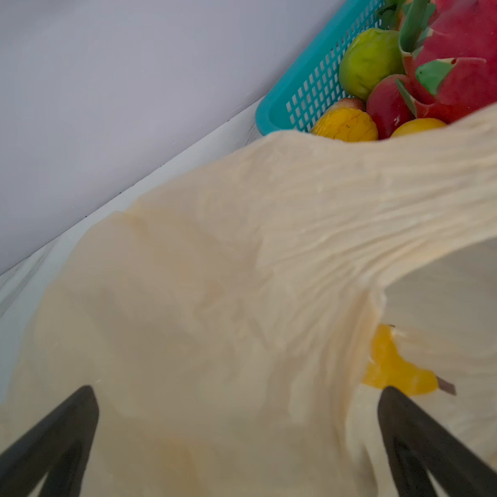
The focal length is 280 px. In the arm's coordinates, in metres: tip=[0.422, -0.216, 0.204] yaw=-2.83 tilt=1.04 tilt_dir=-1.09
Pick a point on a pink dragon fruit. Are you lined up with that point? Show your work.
Pink dragon fruit: pixel (494, 56)
Spot straight below the gripper: (293, 419)
Error right in the picture ≈ 0.160 m
Error up in the picture ≈ 0.177 m
Picture right, in the arm's axes = (cos(yaw), sin(yaw)) = (cos(-2.83), sin(-2.83)) = (-0.952, -0.307)
Picture up, in the arm's axes = (-sin(yaw), cos(yaw)) = (0.307, -0.952)
Move = error right · picture right + error up · picture up = 0.160 · (-0.952, -0.307) + 0.177 · (0.307, -0.952) = (-0.098, -0.218) m
Goal = tip + move = (0.422, -0.216) + (-0.098, -0.218) = (0.324, -0.434) m
Distance to move = √((-0.098)² + (-0.218)²) = 0.239 m
Lined up (within 0.02 m)? 0.239 ≥ 0.02, so no
